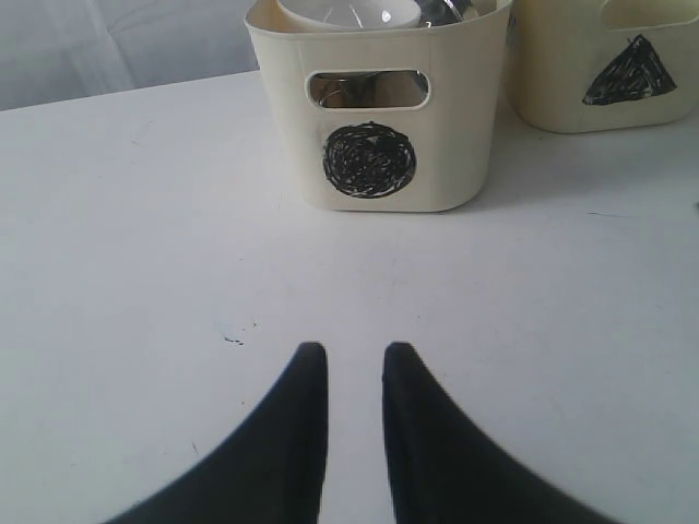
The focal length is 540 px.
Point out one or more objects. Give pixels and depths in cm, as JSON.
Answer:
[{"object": "circle bin", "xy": [448, 130], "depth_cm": 37.3}]

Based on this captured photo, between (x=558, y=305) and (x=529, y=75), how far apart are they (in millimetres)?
235

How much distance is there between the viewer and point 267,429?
81 millimetres

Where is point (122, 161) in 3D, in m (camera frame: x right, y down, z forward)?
(-0.236, -0.081, 0.568)

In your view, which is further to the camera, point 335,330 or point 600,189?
point 600,189

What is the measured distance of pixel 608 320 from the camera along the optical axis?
333 mm

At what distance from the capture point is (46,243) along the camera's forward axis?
46.5 centimetres

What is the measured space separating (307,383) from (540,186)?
40.3cm

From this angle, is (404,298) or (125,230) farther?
(125,230)

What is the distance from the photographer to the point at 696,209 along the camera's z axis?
40.8cm

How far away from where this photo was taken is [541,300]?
352 millimetres

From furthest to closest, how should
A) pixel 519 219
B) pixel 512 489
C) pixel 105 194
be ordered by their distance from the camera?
pixel 105 194 > pixel 519 219 > pixel 512 489

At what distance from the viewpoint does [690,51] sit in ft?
1.451

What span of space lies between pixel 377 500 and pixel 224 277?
7.98 inches

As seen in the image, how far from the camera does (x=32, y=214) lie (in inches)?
19.85

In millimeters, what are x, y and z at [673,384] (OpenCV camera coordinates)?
(176, 80, 294)

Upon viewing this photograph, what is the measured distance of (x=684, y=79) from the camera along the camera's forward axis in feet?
1.518
